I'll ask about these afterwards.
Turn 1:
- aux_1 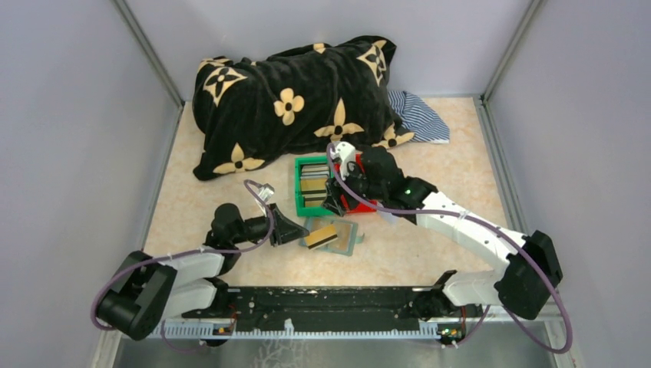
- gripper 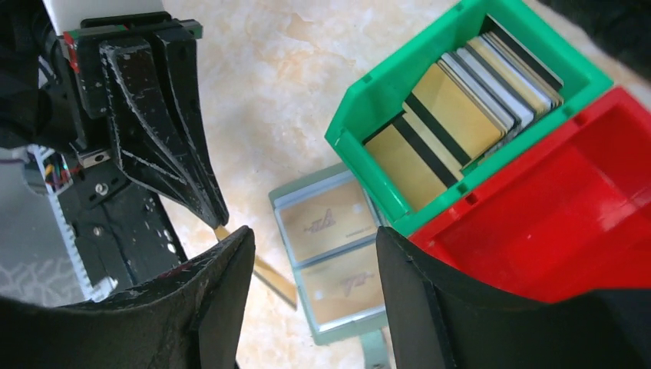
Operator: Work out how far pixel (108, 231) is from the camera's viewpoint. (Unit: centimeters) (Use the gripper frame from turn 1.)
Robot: 38.7 cm
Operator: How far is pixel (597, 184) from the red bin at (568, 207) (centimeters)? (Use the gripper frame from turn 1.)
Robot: 3.1 cm
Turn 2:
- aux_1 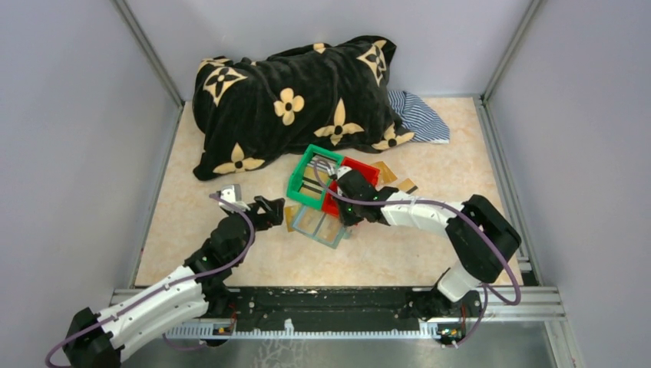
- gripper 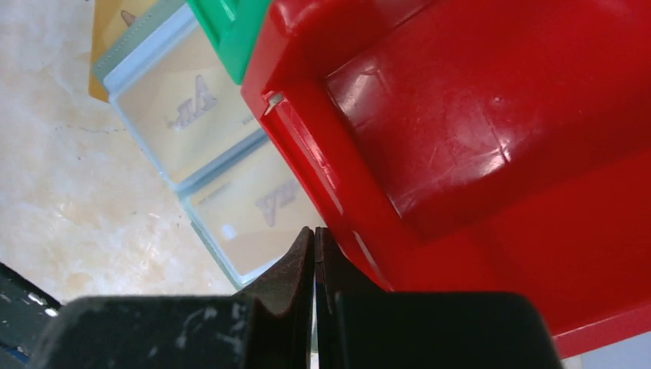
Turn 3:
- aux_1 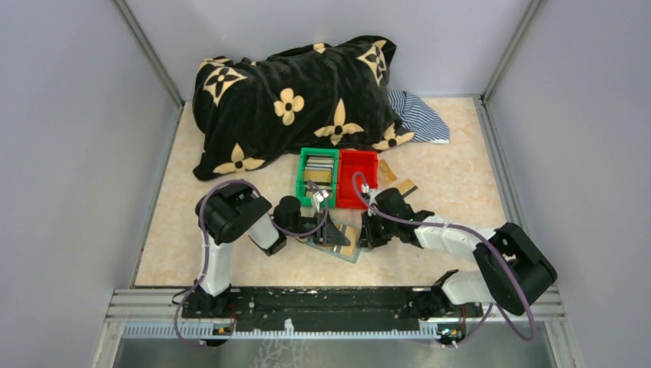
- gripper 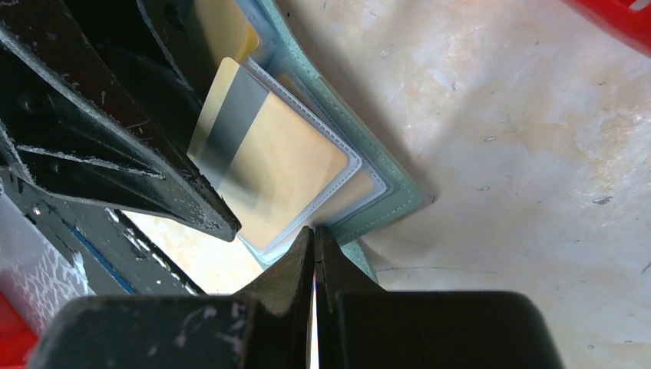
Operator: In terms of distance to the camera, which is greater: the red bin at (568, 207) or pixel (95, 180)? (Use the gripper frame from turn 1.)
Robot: pixel (95, 180)
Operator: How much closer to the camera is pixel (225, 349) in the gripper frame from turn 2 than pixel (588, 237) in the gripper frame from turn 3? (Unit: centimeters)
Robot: 7.3 cm
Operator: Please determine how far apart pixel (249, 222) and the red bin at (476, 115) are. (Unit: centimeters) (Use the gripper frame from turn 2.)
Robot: 12.4 cm
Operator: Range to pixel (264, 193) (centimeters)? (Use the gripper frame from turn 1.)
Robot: 35.6 cm
